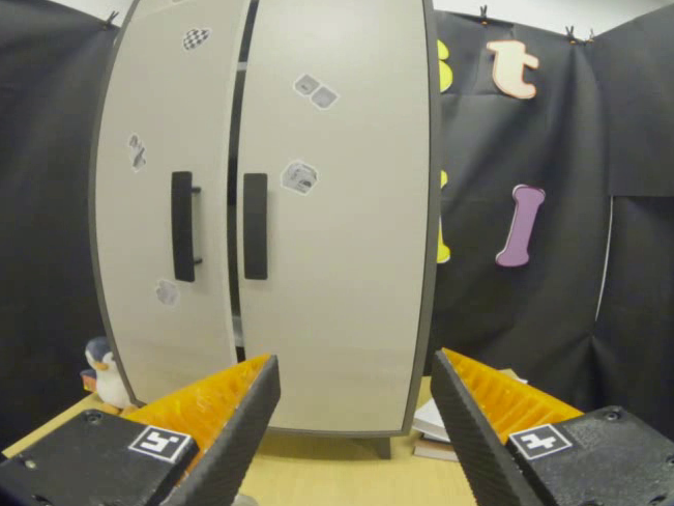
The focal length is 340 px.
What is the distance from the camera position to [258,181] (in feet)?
1.15

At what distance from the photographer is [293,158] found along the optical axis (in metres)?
0.38

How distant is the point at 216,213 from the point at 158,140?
14.9 cm

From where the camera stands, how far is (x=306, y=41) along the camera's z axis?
13.84 inches

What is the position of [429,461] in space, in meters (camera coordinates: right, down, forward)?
(0.172, 0.464, 0.501)

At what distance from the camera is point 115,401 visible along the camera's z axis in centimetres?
54.8

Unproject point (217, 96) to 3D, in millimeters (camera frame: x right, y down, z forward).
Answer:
(-159, -229, 369)

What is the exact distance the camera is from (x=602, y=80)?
700 millimetres

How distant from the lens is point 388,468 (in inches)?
19.45

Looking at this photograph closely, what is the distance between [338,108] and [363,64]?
79 mm

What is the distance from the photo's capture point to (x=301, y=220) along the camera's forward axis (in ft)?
1.31

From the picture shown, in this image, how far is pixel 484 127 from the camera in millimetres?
856

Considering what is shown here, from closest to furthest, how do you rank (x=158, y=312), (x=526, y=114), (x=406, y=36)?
(x=406, y=36) → (x=158, y=312) → (x=526, y=114)

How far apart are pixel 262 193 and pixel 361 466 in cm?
57.2

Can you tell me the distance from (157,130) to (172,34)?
0.609ft

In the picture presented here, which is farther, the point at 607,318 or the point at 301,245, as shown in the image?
the point at 607,318

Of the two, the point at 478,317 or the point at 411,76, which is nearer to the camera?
the point at 411,76

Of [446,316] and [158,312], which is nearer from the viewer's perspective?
[158,312]

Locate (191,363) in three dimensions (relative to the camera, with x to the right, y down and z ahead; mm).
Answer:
(-225, 197, 451)

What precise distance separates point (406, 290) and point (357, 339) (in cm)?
9.9

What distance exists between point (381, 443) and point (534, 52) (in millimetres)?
1349

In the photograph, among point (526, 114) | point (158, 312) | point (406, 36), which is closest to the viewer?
point (406, 36)

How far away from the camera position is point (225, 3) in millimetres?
340
